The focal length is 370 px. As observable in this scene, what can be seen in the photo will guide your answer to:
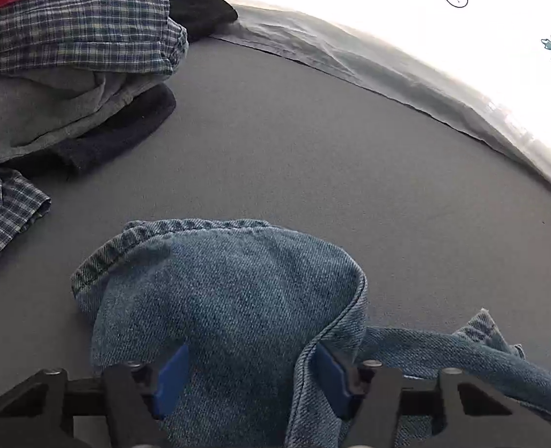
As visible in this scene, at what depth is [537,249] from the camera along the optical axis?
26.5 centimetres

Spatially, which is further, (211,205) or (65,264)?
(211,205)

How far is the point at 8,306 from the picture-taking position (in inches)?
7.46

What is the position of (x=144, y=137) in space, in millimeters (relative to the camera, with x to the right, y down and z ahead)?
(-114, -79, 306)

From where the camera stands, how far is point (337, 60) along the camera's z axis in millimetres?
414

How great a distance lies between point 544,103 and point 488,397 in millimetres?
384

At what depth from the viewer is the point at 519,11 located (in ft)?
0.881

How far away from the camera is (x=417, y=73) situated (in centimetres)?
38.9

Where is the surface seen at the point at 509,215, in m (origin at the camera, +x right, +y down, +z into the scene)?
(0.214, -0.013, 0.288)

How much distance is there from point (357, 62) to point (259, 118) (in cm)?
16.9

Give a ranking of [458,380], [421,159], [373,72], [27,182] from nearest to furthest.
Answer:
[458,380], [27,182], [421,159], [373,72]

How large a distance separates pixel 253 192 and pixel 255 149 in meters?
0.052

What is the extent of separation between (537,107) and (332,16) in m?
0.271

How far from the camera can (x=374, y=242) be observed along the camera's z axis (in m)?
0.250

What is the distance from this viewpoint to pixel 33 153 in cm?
25.2

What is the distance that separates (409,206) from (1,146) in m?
0.343

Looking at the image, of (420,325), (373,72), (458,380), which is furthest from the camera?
(373,72)

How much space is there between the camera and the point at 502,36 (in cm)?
30.1

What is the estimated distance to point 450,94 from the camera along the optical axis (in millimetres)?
373

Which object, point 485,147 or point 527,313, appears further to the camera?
point 485,147

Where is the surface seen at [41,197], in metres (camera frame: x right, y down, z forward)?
(-0.173, -0.024, 0.233)

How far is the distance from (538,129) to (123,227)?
17.05 inches

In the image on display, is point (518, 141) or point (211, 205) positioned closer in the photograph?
point (211, 205)
